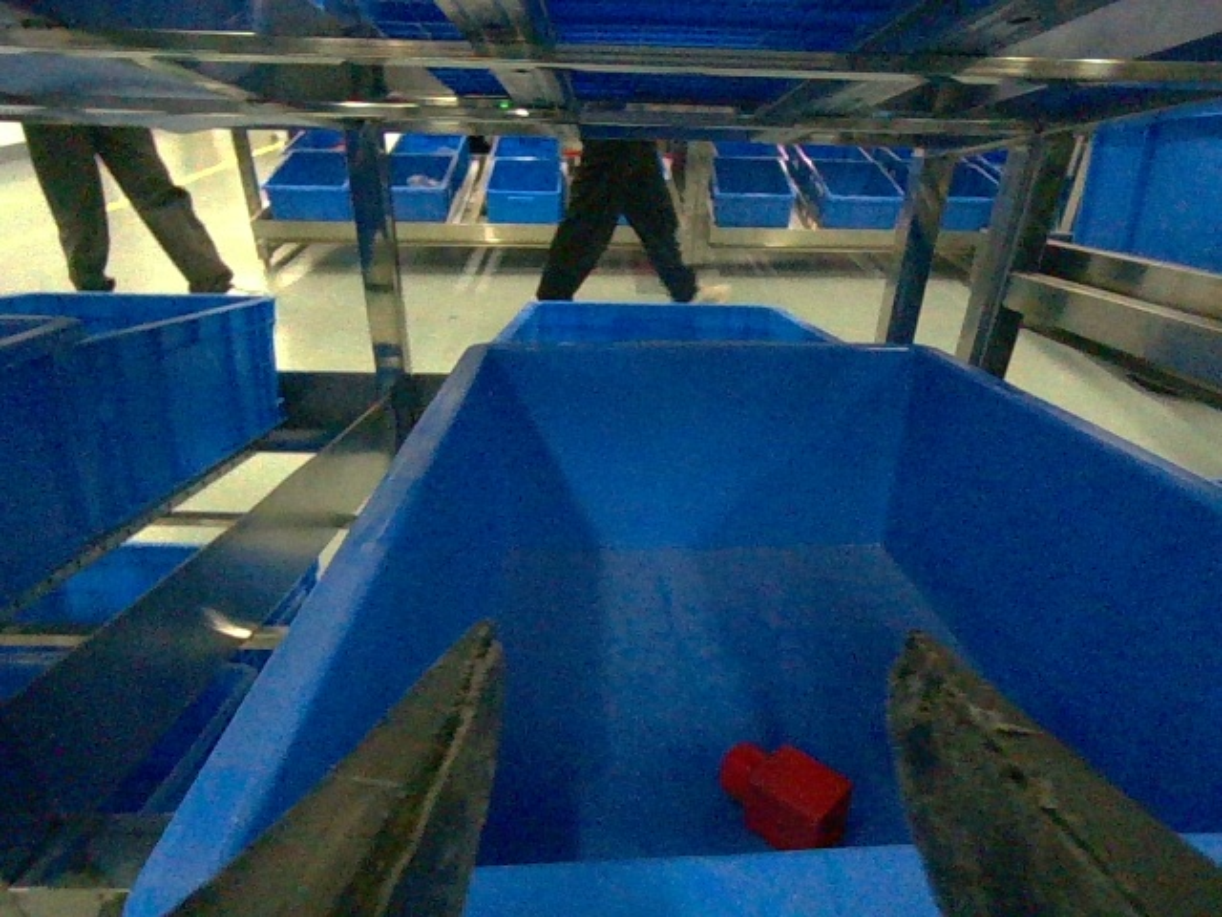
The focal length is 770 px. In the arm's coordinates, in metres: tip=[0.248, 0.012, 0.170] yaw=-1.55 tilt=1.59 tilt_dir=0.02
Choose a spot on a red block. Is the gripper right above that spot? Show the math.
Red block: pixel (787, 795)
Going straight down, the gripper lands: below the image
Gap right in the image ~ 0.068 m
Gap up in the image ~ 0.151 m
Image right, in the arm's axes = (cos(yaw), sin(yaw)) = (cos(-1.55), sin(-1.55)) = (0.021, -1.000)
Image up, in the arm's axes = (-sin(yaw), cos(yaw)) = (1.000, 0.021)
Move = gap right * image right + gap up * image up = 0.068 * (0.021, -1.000) + 0.151 * (1.000, 0.021) = (0.152, -0.065) m
Target = tip + move = (0.248, 0.012) + (0.152, -0.065) = (0.400, -0.053) m
Distance to move = sqrt(0.152**2 + (-0.065)**2) = 0.165 m
Lined up (within 0.02 m)? 0.165 >= 0.02, so no
